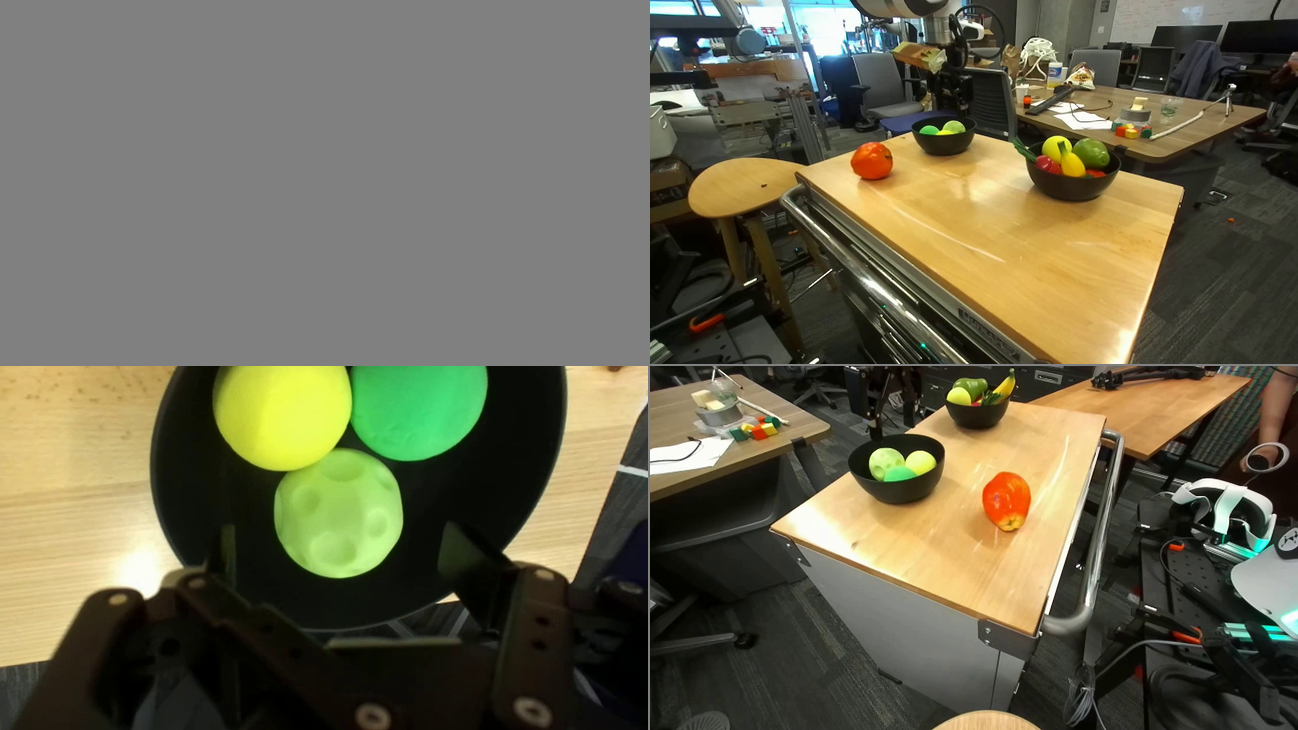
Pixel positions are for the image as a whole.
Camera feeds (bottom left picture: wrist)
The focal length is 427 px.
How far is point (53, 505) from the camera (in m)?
0.235
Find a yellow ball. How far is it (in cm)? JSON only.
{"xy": [283, 399], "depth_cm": 16.7}
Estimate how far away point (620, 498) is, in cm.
143.2
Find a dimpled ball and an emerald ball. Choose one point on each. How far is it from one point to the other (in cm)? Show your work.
Dimpled ball: at (339, 516), depth ≈ 19.0 cm
Emerald ball: at (419, 391), depth ≈ 17.2 cm
Difference across the image ≈ 5.8 cm
Depth difference = 19.0 - 17.2 = 1.8 cm
Straight-line distance = √(difference across the image² + depth difference²) = √(5.8² + 1.8²) = 6.1 cm
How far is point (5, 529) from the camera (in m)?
0.238
